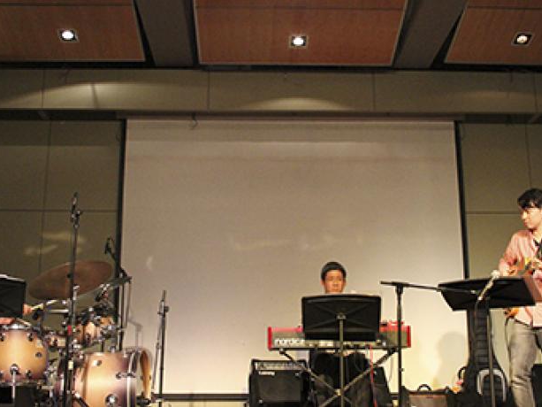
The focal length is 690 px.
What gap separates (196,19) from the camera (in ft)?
19.2

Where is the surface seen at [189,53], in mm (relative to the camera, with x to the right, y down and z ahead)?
(-760, -1400, 6407)

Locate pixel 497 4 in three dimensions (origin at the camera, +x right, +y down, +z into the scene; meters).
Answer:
(1.89, -1.66, 5.78)

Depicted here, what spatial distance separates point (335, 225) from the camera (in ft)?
21.5

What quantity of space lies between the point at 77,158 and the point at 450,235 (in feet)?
12.0

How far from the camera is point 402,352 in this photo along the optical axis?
634cm

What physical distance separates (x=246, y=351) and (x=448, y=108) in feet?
9.78

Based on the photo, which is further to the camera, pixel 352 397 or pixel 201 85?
pixel 201 85

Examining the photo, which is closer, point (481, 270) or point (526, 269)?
point (526, 269)

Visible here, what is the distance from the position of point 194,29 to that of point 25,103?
1.74 meters

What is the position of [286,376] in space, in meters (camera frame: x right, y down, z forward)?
(0.12, 1.33, 5.30)

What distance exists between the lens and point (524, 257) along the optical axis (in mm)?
4907

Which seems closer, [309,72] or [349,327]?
[349,327]

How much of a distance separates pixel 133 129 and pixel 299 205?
1.78 meters

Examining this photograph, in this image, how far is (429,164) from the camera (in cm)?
669

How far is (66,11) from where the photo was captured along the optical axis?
5.78m

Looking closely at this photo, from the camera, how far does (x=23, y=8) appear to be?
18.8ft

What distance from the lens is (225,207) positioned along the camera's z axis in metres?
6.55

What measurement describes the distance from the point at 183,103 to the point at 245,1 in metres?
1.28

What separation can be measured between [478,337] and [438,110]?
215cm

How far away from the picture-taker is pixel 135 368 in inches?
185
